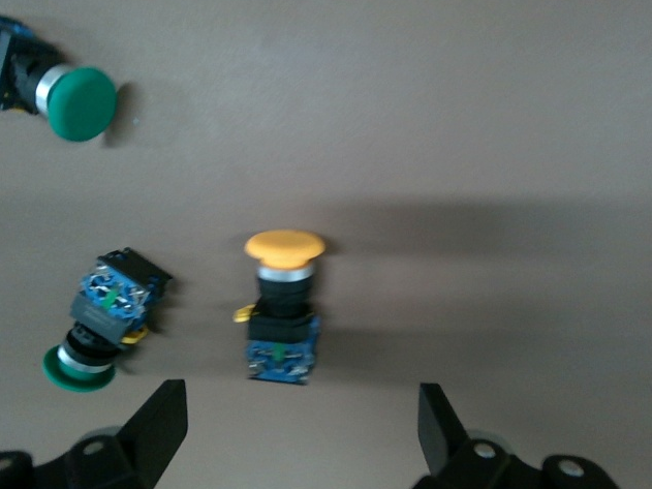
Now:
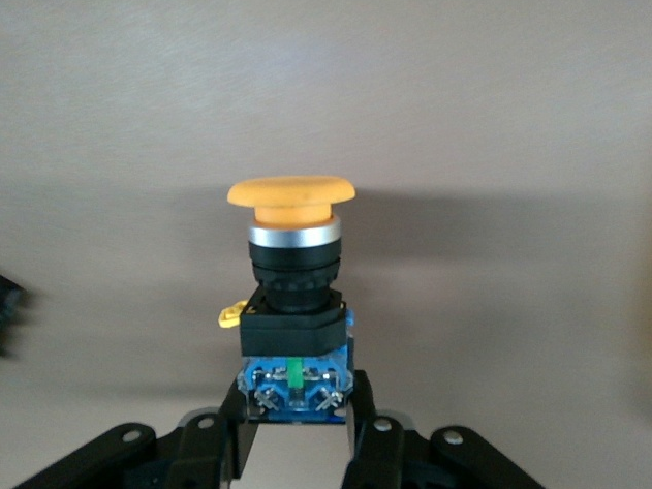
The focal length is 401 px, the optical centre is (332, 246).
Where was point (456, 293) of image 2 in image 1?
[535, 282]
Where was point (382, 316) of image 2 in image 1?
[469, 303]
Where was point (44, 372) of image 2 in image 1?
[186, 346]
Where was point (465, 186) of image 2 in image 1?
[544, 190]
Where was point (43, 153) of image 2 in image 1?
[196, 169]
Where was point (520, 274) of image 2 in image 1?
[594, 266]
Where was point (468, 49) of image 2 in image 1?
[548, 73]
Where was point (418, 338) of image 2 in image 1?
[501, 322]
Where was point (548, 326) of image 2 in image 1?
[620, 313]
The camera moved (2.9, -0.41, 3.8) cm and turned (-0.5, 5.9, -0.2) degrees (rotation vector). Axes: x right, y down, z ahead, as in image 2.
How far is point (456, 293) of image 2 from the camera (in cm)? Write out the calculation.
Match in image 1: (535, 282)
Lens distortion: small
Corrected for the turn = (535, 282) rotated by (0.5, -5.9, 0.2) degrees = (485, 278)
Disparity in x = 485 - 456 = 29 px
Pixels from centre = 485 - 332 = 153 px
Depth = (focal length × move right - pixels from centre × move ahead) / disparity = (401 × 2.9 - 153 × 3.8) / 29 = (1162.9 - 581.4) / 29 = 581.5 / 29 = 20.1 cm
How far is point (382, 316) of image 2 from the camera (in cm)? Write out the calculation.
Match in image 1: (469, 303)
Lens distortion: small
Corrected for the turn = (469, 303) rotated by (0.5, -5.9, 0.2) degrees = (424, 298)
Disparity in x = 424 - 382 = 42 px
Pixels from centre = 424 - 332 = 92 px
Depth = (focal length × move right - pixels from centre × move ahead) / disparity = (401 × 2.9 - 92 × 3.8) / 42 = (1162.9 - 349.6) / 42 = 813.3 / 42 = 19.4 cm
